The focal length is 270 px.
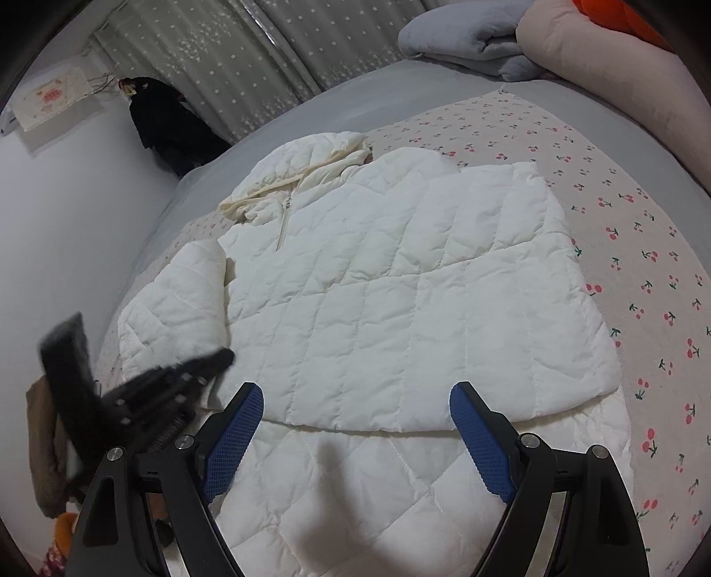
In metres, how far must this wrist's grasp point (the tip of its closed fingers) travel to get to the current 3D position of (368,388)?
0.023

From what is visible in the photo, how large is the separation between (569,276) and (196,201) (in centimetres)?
104.8

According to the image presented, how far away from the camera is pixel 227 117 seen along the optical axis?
5.705 feet

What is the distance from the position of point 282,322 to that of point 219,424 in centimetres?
13.4

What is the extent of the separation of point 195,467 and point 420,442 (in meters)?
0.114

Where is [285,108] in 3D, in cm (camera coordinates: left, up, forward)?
(60.0, 170.2, 178.0)

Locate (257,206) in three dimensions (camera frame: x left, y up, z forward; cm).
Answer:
(14.6, 15.3, 36.1)

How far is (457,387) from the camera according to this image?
4.19 inches

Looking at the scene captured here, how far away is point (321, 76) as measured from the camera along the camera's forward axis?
1579mm

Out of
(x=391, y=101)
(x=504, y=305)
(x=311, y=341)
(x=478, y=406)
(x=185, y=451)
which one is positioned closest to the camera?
(x=185, y=451)

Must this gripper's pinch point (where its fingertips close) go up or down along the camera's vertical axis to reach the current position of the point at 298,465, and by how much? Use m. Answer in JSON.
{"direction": "down", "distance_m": 0.065}

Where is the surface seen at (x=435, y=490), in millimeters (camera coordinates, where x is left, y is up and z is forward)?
(-41, -94, 118)

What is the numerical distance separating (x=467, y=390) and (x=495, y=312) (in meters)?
0.059

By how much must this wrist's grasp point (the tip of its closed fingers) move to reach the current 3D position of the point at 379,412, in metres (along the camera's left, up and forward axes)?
(-0.011, -0.019, 0.014)

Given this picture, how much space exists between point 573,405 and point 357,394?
4.68 inches

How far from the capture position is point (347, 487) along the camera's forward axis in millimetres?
138

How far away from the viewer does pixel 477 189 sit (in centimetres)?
19.4

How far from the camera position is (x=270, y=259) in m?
0.265

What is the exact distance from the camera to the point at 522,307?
0.133m

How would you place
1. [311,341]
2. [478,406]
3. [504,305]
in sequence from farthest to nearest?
[311,341] > [504,305] > [478,406]

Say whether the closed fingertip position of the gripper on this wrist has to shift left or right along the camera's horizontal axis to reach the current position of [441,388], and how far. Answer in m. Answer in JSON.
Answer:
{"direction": "right", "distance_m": 0.042}

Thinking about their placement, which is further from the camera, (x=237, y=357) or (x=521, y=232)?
(x=237, y=357)

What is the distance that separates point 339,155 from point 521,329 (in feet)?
1.093

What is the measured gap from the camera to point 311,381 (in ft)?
0.549

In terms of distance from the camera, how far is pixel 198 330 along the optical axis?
0.722 ft

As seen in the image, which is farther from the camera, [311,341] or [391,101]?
[391,101]

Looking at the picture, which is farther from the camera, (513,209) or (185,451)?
(513,209)
